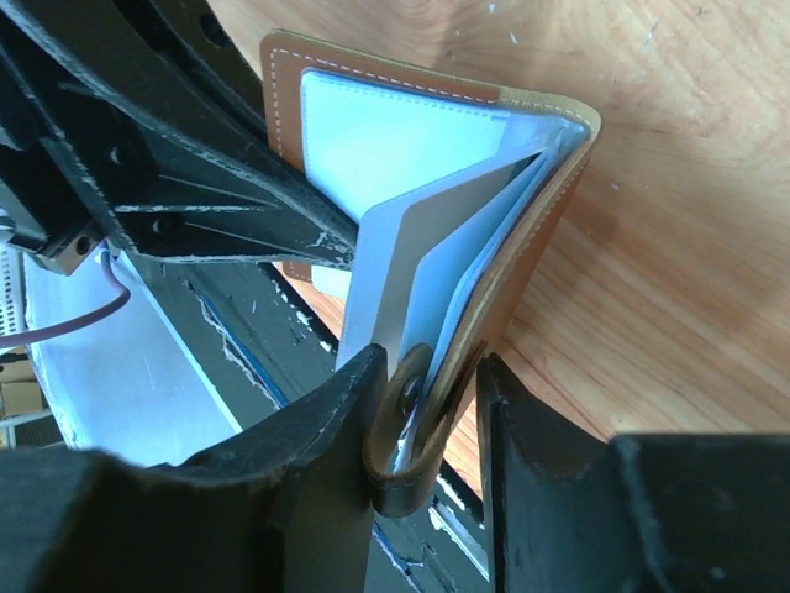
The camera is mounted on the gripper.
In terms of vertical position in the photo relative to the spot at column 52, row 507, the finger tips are further up.
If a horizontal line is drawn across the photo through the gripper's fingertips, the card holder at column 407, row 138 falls above it.
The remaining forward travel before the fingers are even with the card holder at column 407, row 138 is 4cm.
